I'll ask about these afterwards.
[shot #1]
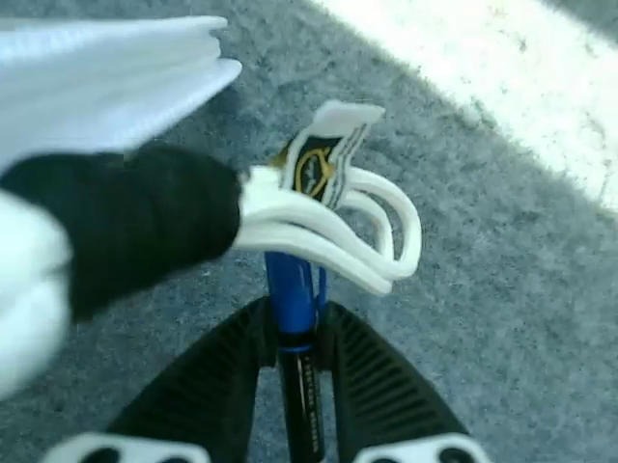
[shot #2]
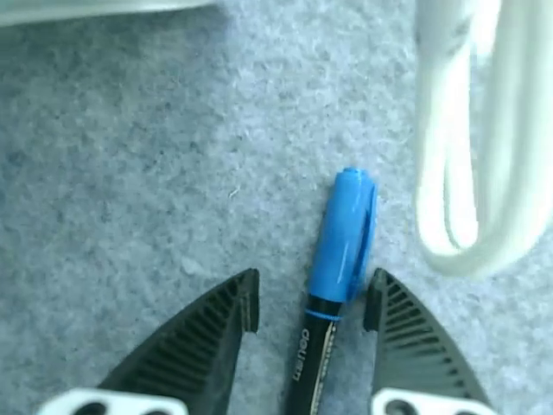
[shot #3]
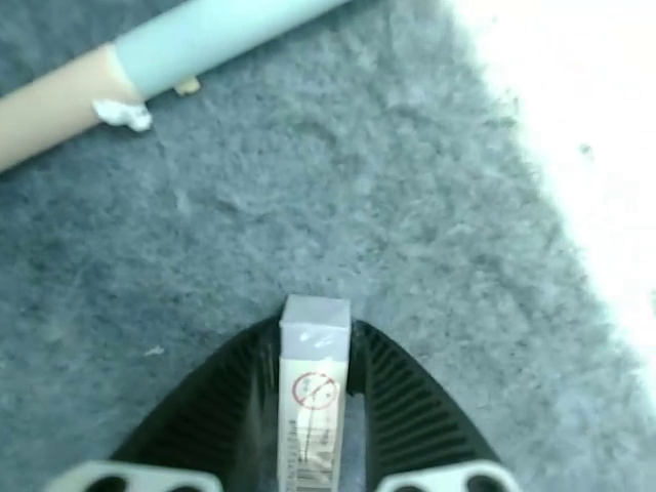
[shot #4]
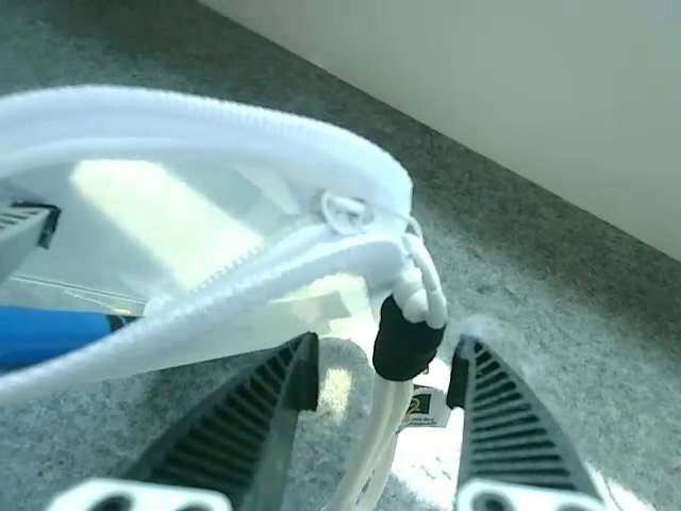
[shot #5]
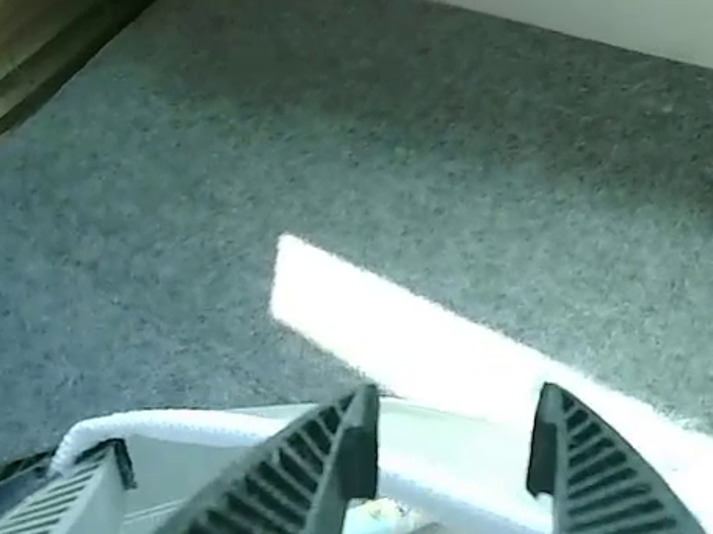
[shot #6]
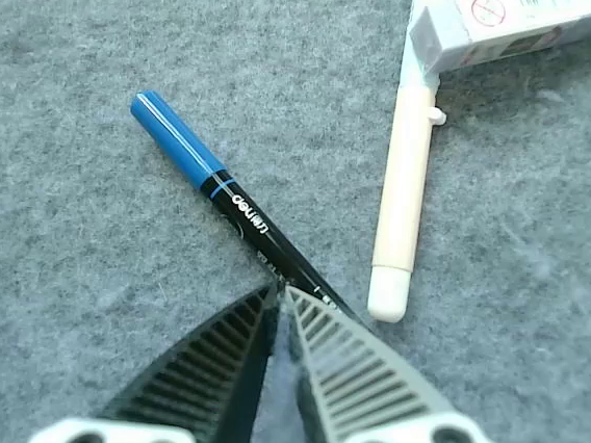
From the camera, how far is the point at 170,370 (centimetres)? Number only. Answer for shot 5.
41.2
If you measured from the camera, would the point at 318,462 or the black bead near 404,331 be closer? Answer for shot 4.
black bead near 404,331
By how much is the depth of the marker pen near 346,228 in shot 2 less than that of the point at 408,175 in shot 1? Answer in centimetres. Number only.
6.9
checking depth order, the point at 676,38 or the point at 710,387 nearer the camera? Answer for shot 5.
point at 710,387
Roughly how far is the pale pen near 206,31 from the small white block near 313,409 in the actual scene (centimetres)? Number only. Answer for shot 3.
8.5
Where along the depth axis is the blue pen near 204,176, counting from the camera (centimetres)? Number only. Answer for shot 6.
15.0
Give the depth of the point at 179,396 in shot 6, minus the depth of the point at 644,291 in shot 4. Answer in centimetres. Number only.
-26.0
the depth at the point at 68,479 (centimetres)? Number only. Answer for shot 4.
22.6
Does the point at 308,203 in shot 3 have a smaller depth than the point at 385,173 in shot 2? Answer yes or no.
Yes
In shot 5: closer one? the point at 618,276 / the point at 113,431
point at 113,431
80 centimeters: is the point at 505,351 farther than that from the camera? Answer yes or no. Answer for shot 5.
No
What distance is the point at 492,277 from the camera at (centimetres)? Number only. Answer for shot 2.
12.7
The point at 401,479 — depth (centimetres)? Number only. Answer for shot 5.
13.5
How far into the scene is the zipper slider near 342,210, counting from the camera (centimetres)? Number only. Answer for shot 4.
12.3
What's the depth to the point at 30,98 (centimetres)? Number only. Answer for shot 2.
14.5
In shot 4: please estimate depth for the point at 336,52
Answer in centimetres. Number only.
46.9
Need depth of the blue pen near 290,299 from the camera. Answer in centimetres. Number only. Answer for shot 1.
12.1
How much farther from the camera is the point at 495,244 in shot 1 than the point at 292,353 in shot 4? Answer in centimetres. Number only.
6.7
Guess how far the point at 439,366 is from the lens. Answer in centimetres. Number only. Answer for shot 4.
29.1
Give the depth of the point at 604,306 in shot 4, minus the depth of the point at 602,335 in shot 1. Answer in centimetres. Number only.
15.0
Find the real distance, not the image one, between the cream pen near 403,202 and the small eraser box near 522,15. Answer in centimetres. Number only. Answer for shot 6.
6.6
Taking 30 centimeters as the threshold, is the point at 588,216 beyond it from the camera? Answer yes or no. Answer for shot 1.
No
